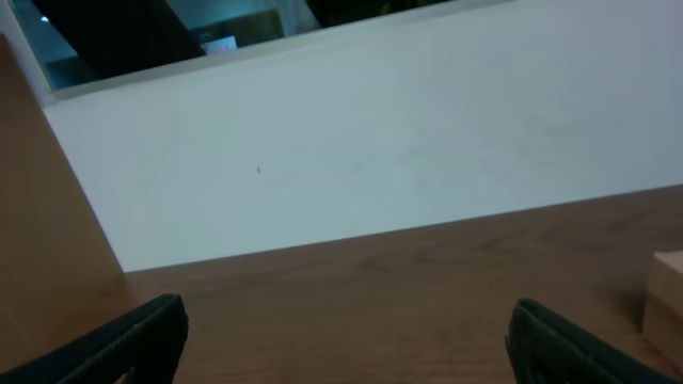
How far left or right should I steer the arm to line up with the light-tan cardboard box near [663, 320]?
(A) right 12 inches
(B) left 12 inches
(A) right 12 inches
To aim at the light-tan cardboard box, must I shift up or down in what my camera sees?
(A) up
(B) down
(B) down
